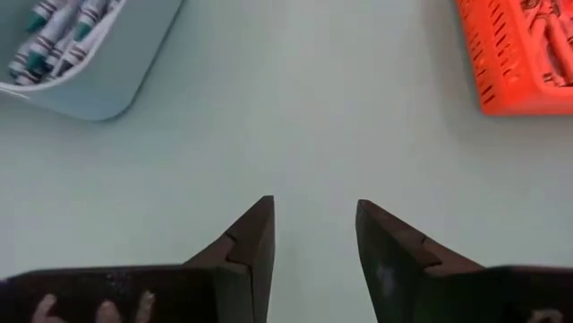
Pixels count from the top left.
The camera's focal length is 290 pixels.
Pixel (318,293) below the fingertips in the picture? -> Yes.
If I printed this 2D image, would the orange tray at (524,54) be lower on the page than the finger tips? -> No.
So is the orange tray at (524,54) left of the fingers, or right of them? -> That's right.
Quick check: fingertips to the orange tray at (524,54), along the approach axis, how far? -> Around 7.5 cm to go.
